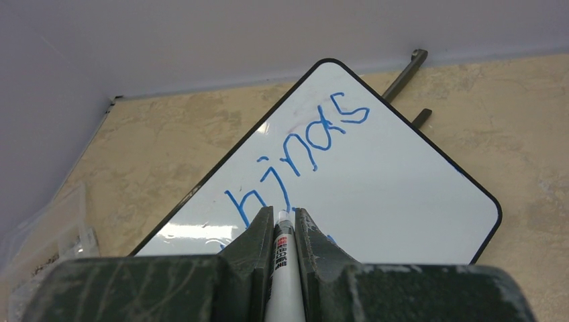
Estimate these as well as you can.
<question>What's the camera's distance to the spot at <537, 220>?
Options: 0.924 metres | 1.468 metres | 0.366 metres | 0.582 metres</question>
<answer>0.366 metres</answer>
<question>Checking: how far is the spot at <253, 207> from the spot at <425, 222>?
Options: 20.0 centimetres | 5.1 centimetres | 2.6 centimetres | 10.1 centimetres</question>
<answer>20.0 centimetres</answer>
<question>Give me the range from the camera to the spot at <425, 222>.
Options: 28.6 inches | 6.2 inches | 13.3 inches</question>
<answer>13.3 inches</answer>
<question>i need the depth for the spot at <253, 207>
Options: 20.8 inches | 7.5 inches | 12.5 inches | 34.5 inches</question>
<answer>12.5 inches</answer>
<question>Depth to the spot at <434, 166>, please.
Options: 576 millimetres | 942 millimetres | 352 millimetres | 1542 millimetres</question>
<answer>352 millimetres</answer>
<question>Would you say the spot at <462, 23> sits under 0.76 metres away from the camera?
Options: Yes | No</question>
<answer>Yes</answer>
